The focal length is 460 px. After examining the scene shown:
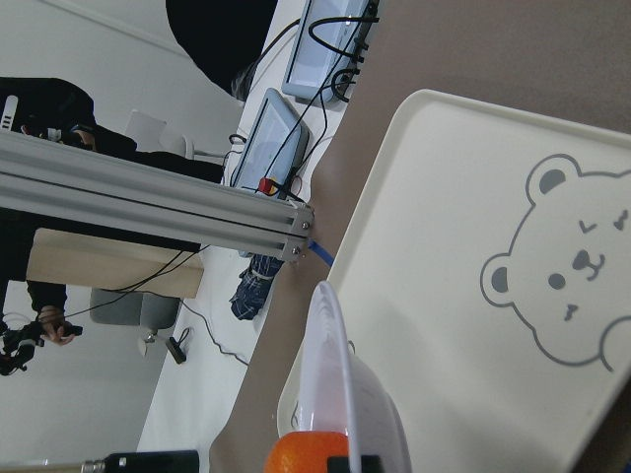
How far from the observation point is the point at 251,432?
56.9cm

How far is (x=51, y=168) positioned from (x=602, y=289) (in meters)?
0.428

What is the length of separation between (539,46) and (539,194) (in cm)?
10.7

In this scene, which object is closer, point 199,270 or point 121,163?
point 121,163

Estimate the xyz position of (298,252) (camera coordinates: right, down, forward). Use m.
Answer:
(-0.022, 0.021, 0.537)

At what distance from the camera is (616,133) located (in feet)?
0.805

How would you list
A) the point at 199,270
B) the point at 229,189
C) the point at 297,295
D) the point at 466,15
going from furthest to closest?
the point at 199,270, the point at 297,295, the point at 229,189, the point at 466,15

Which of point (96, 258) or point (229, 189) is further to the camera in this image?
point (96, 258)

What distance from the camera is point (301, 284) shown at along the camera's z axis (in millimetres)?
528

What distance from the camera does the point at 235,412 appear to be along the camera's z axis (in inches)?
24.42

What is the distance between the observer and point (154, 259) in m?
1.169

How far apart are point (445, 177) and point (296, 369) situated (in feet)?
0.852

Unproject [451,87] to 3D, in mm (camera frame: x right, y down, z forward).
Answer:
(112, -123, 380)

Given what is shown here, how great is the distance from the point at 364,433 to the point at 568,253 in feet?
0.576

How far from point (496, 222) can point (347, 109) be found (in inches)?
10.11

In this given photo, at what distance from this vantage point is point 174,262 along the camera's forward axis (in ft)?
3.926

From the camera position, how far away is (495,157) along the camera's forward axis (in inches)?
12.81

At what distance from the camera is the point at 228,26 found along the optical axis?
4.266 feet

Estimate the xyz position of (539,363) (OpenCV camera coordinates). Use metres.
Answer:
(0.131, 0.075, 0.268)

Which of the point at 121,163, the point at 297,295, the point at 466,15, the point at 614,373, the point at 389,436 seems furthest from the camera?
the point at 297,295

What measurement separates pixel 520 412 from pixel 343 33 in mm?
555

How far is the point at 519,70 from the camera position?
32.4 centimetres

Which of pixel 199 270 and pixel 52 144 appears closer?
pixel 52 144
